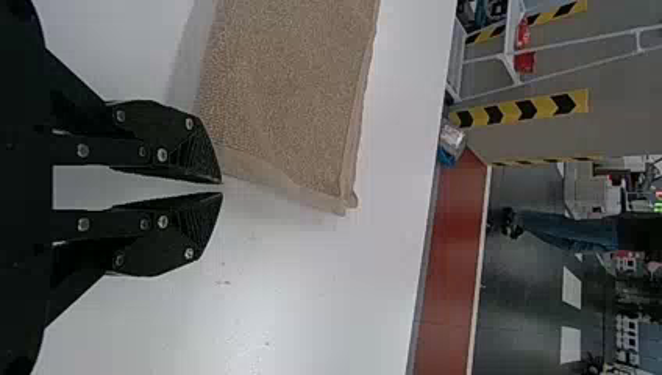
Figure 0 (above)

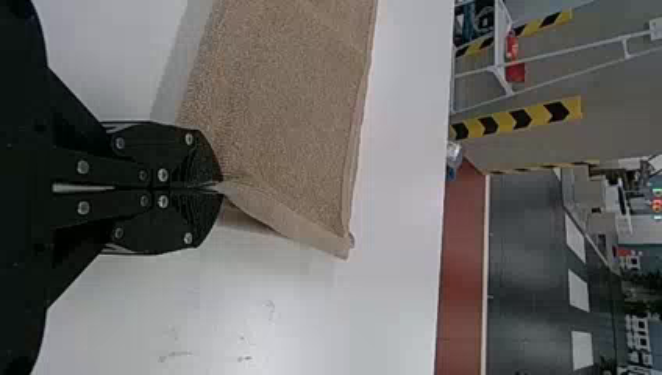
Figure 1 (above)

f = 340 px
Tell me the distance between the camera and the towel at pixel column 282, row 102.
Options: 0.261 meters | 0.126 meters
0.261 meters
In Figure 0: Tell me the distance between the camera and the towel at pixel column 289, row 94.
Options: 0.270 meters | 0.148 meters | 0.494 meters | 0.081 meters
0.270 meters
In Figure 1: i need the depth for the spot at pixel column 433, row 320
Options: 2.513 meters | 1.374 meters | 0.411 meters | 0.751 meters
0.411 meters
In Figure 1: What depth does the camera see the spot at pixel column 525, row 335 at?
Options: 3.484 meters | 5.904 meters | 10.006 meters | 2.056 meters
3.484 meters
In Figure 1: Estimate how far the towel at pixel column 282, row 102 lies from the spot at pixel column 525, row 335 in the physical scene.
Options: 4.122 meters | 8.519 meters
4.122 meters
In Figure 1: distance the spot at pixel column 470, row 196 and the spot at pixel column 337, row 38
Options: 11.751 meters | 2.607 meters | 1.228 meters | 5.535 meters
2.607 meters
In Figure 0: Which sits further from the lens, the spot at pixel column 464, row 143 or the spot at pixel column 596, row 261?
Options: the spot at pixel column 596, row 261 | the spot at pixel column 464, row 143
the spot at pixel column 596, row 261
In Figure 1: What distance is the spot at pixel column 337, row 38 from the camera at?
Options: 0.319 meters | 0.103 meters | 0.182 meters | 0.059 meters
0.319 meters
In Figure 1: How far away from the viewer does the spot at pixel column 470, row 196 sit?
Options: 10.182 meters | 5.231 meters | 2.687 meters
2.687 meters
